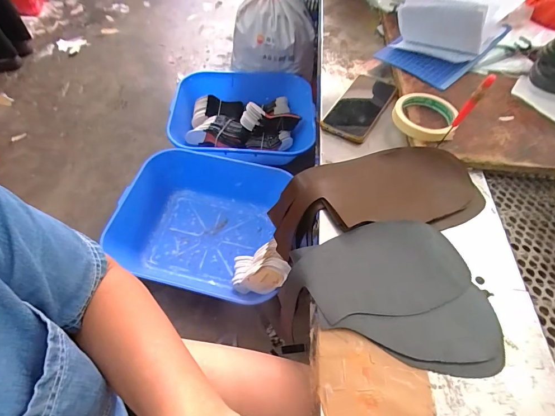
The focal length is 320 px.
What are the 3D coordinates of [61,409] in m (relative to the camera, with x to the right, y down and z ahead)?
(-0.130, 0.121, 0.181)

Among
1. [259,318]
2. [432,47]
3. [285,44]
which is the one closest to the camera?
[432,47]

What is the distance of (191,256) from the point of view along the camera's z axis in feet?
3.753

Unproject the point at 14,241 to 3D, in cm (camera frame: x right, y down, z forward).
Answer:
(-16.7, 2.2, 18.8)

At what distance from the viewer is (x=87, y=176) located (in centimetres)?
130.7

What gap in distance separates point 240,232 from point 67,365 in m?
1.035

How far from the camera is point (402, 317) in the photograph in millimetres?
360

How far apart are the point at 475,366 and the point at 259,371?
0.781ft

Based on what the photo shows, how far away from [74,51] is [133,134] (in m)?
0.806

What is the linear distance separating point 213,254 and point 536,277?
917 millimetres

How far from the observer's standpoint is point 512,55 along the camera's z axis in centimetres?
63.6

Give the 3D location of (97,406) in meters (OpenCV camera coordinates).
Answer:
(-0.133, 0.146, 0.224)

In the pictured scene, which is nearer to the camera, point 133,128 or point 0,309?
point 0,309

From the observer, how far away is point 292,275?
1.304ft

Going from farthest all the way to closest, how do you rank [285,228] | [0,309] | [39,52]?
[39,52], [285,228], [0,309]

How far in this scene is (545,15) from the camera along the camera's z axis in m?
0.645

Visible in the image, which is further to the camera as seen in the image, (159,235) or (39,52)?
(39,52)

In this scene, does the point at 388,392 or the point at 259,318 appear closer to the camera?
the point at 388,392

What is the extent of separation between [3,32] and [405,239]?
217.9cm

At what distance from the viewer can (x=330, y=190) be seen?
43.6 centimetres

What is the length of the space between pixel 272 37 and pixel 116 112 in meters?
0.815

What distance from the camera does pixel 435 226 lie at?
17.11 inches

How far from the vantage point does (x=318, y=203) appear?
1.449ft
